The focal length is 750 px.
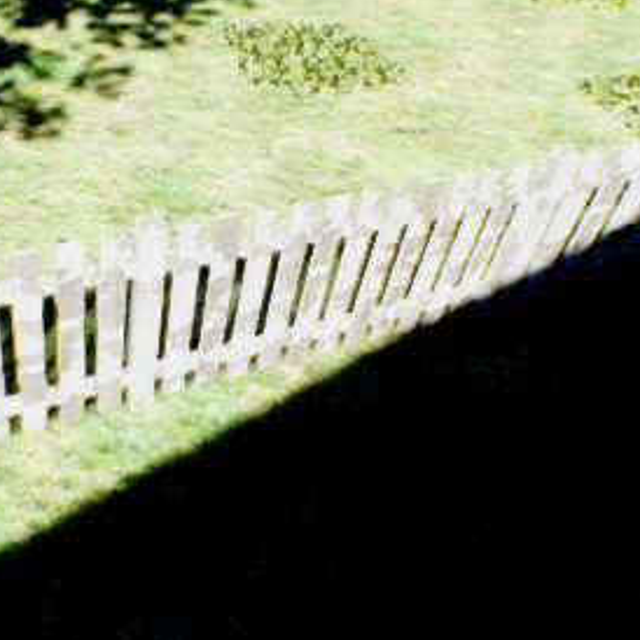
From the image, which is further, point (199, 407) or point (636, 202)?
point (636, 202)

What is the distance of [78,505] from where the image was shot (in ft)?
12.2

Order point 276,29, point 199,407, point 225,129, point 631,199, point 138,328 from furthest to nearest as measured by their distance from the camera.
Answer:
point 276,29
point 225,129
point 631,199
point 199,407
point 138,328

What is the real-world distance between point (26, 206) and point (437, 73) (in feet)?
14.9

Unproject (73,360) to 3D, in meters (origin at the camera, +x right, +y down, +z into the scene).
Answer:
(-1.22, 0.19, 3.61)

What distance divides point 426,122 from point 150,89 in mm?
2559

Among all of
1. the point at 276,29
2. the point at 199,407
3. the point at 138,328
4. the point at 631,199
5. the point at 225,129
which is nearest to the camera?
the point at 138,328

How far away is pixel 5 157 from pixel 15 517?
9.66 feet

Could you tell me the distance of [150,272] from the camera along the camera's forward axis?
342cm

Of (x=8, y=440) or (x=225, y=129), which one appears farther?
(x=225, y=129)

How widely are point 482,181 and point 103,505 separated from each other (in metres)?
2.59

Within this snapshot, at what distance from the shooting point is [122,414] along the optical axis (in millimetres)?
4113

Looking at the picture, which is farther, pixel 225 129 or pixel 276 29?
pixel 276 29

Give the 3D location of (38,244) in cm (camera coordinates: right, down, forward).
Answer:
(-191, -51, 483)

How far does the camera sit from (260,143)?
615 cm

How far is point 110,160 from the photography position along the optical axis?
5603 mm

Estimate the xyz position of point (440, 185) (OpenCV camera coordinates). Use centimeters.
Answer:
(62, -72, 398)

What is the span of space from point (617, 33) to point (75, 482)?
8461mm

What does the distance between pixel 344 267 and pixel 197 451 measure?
126 cm

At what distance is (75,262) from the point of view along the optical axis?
315 centimetres

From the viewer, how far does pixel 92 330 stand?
14.6 feet

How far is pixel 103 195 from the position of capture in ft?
17.4

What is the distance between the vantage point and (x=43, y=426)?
387 centimetres
